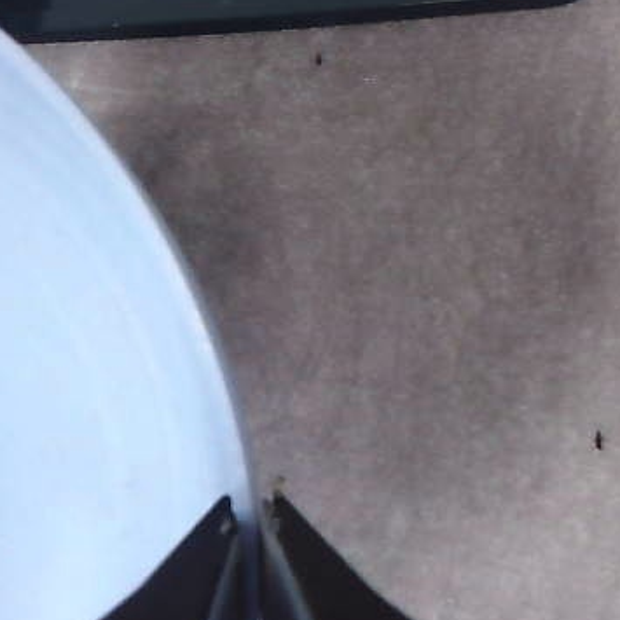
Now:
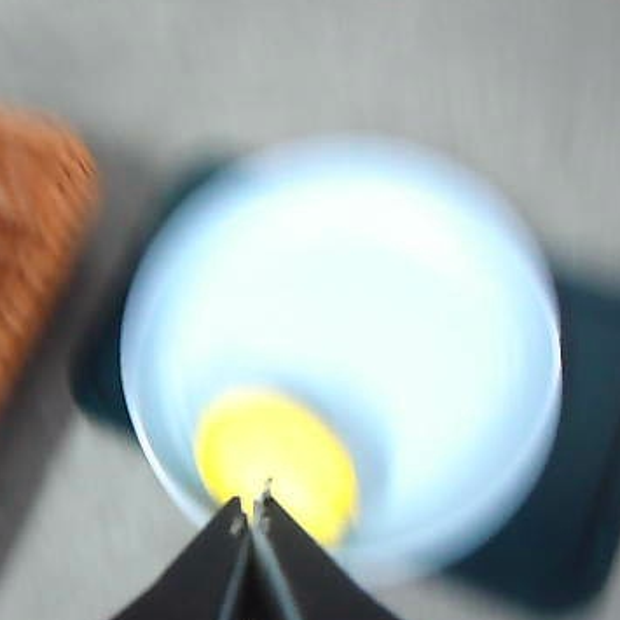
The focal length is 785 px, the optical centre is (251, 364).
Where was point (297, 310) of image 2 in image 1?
out of view
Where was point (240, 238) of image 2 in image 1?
out of view
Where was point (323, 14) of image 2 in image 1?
out of view
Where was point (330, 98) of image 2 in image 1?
out of view
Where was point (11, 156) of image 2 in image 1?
out of view
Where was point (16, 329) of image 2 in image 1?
out of view
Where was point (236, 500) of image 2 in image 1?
on the gripper
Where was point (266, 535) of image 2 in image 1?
on the gripper
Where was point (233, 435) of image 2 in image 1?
out of view
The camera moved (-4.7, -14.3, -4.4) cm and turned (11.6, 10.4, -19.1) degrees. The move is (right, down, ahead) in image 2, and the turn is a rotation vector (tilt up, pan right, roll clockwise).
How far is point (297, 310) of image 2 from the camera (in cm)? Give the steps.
In image 1: out of view, so can't triangulate
Depth by eye ≈ 40.2 cm
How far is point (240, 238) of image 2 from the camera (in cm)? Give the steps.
In image 1: out of view, so can't triangulate
Depth by eye ≈ 40.8 cm
